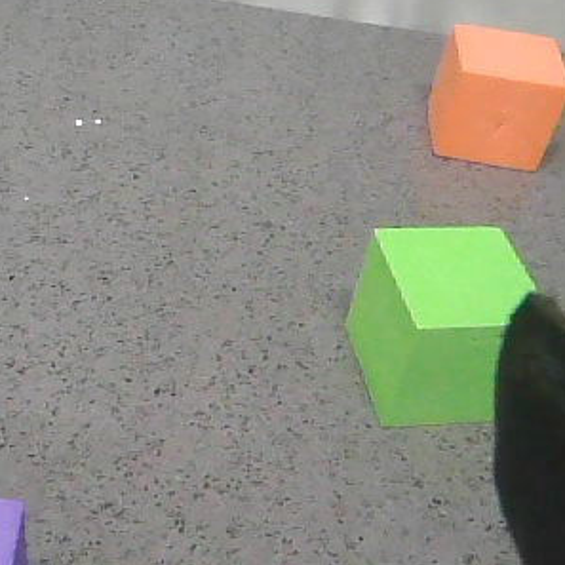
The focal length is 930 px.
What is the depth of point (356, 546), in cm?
35.9
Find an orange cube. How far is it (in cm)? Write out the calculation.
Pixel: (501, 94)
Edges: (488, 162), (510, 31)
Apparent span = sqrt((510 - 488)**2 + (162 - 31)**2) = 133 px
True span ~ 8.1 cm
Distance from the camera = focal length * true span / apparent span = 930 * 8.1 / 133 = 56.6 cm
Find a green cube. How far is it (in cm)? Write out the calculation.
Pixel: (442, 290)
Edges: (439, 229), (444, 423)
Apparent span = sqrt((444 - 439)**2 + (423 - 229)**2) = 194 px
True span ~ 8.4 cm
Distance from the camera = focal length * true span / apparent span = 930 * 8.4 / 194 = 40.3 cm
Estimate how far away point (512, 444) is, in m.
0.10
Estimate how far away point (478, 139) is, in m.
0.56
